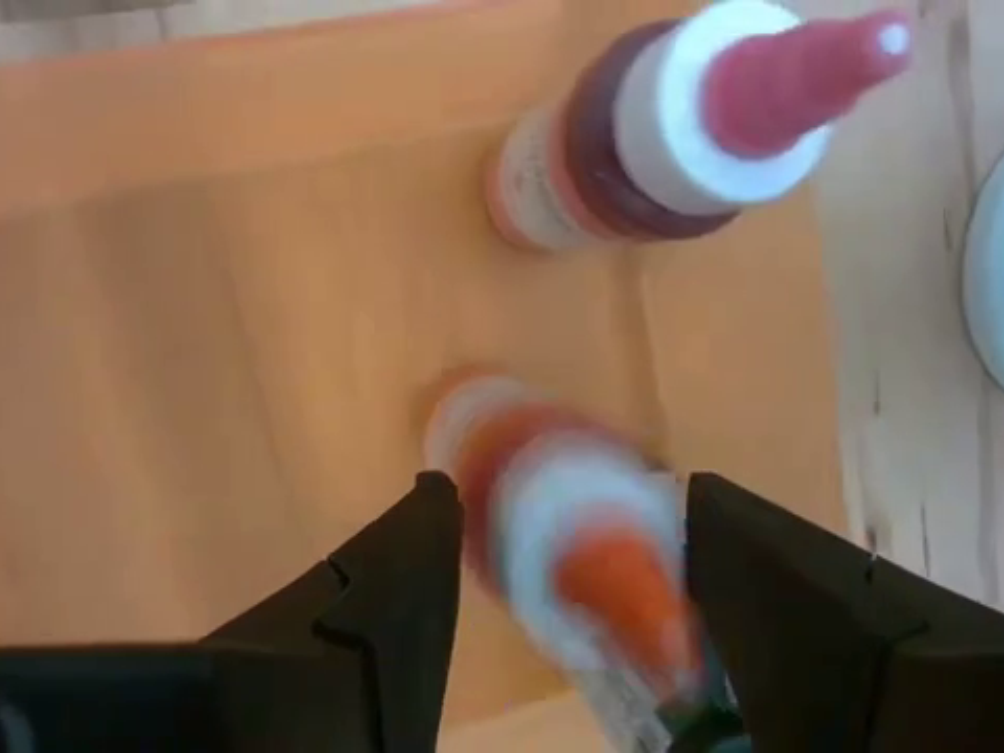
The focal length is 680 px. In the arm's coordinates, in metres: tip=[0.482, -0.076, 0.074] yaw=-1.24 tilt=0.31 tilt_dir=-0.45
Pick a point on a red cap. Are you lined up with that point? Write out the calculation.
Red cap: at (789, 80)
Where the gripper would land: (576, 496)
Offset right in the image ≈ 0.017 m
Offset up in the image ≈ 0.058 m
Image right, in the arm's axes = (cos(yaw), sin(yaw)) = (cos(-1.24), sin(-1.24)) = (0.325, -0.946)
Image up, in the arm's axes = (-sin(yaw), cos(yaw)) = (0.946, 0.325)
Move = offset right × image right + offset up × image up = 0.017 × (0.325, -0.946) + 0.058 × (0.946, 0.325) = (0.060, 0.003) m
Goal = tip + move = (0.482, -0.076) + (0.060, 0.003) = (0.542, -0.073) m
Length of the move = √(0.060² + 0.003²) = 0.060 m
Lined up (within 0.02 m)? 0.060 ≥ 0.02, so no
